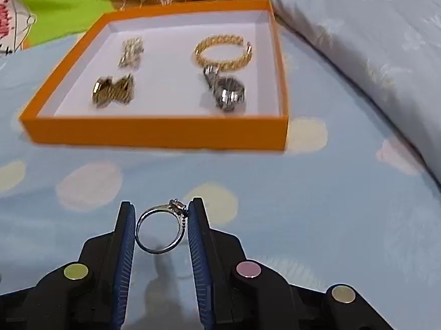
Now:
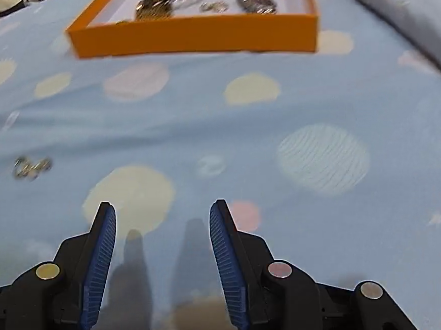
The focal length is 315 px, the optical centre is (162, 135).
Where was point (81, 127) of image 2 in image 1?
[34, 236]
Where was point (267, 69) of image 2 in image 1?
[228, 177]
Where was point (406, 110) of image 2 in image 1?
[376, 225]
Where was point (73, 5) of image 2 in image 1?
[35, 66]
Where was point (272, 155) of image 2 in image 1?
hidden
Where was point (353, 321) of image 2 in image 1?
on the gripper
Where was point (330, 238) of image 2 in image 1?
out of view
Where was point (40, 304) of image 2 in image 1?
on the gripper
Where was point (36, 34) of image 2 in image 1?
out of view
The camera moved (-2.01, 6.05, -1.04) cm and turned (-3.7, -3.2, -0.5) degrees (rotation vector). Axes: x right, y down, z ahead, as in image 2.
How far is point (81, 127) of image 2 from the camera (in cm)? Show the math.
Match in image 1: (34, 236)
Lens distortion: too large to triangulate
Depth ≈ 21.0 cm
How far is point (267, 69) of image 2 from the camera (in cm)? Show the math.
Match in image 1: (228, 177)
Lens distortion: too large to triangulate
Depth ≈ 20.8 cm
